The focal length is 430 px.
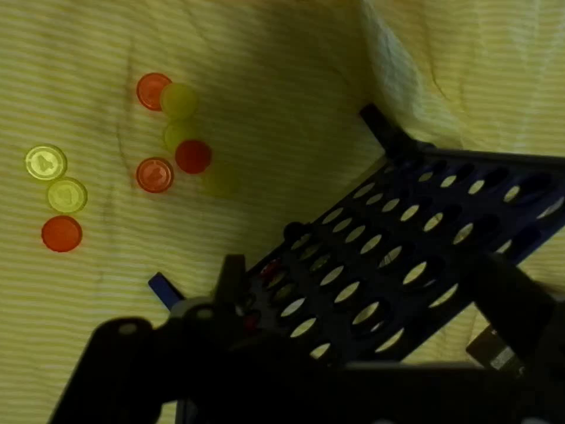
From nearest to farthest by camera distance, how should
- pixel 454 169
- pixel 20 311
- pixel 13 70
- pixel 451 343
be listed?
1. pixel 454 169
2. pixel 13 70
3. pixel 20 311
4. pixel 451 343

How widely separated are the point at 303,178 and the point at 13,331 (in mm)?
293

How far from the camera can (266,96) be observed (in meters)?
0.385

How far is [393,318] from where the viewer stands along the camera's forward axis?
0.182 metres

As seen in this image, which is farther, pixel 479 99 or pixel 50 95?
pixel 479 99

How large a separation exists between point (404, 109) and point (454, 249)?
0.669 feet

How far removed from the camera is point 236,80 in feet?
1.242

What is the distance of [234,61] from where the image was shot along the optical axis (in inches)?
14.75

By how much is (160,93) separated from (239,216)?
127 millimetres

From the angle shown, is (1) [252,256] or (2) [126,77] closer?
(2) [126,77]

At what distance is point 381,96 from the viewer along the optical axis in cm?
38.2

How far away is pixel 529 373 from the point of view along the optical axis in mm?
84

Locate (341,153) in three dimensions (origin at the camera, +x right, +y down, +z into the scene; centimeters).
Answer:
(5.5, -5.4, 40.3)

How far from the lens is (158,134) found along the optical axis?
14.86 inches

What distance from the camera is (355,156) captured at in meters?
0.405

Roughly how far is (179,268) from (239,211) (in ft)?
0.251

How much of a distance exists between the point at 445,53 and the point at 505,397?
0.373 m

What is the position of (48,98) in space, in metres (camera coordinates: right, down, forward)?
(-0.193, -0.094, 0.358)

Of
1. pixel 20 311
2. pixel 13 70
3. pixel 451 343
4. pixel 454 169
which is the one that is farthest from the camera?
pixel 451 343

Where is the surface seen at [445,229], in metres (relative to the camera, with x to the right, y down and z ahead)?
(0.084, 0.009, 0.223)

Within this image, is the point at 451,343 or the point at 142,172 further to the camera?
the point at 451,343

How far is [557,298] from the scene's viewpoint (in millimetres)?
447

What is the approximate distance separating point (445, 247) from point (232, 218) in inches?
9.06
